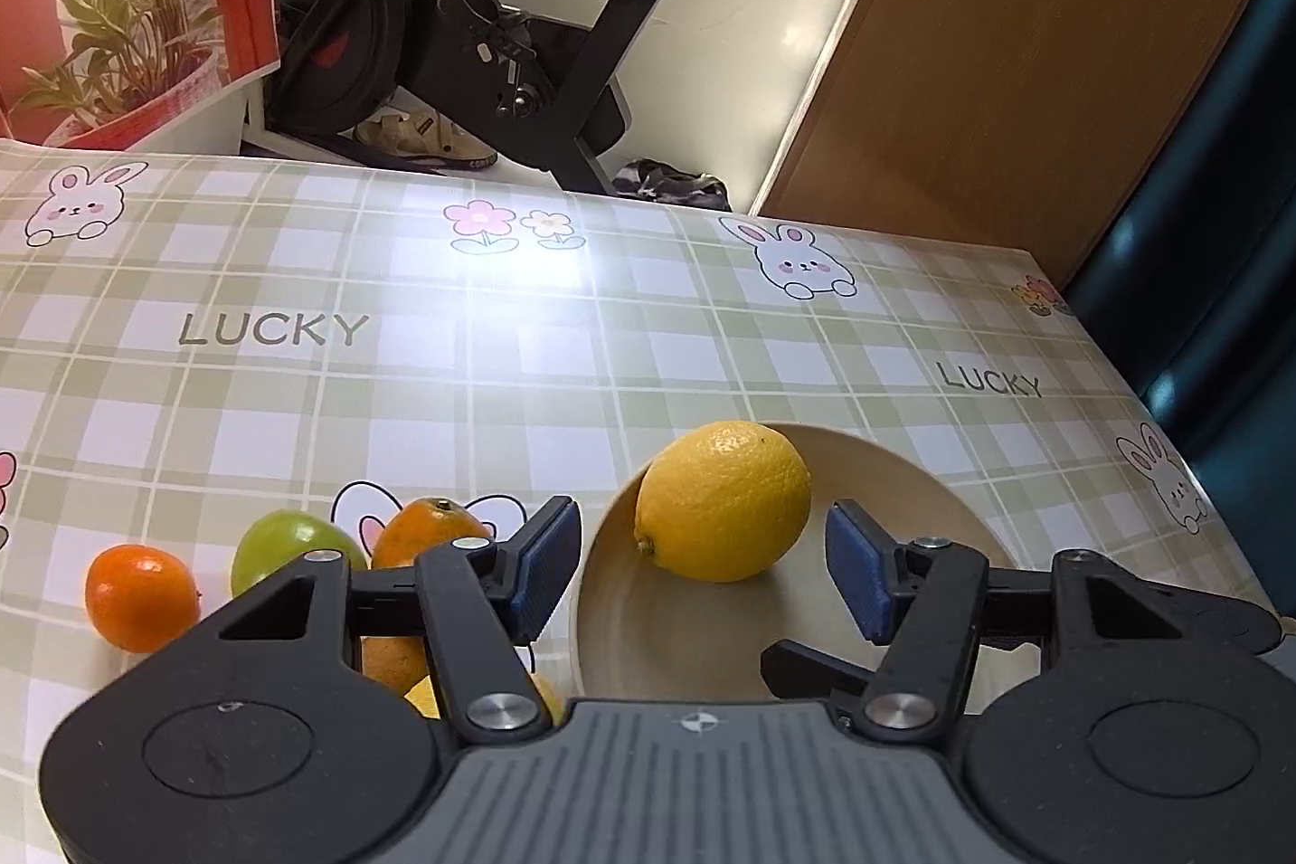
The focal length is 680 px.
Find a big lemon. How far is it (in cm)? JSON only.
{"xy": [722, 507], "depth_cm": 21.4}
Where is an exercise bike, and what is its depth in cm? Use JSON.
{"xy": [525, 81], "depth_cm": 93.9}
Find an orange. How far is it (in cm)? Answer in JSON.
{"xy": [425, 523], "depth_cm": 18.4}
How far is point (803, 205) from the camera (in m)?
0.641
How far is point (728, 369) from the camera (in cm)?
33.9
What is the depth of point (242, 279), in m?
0.270
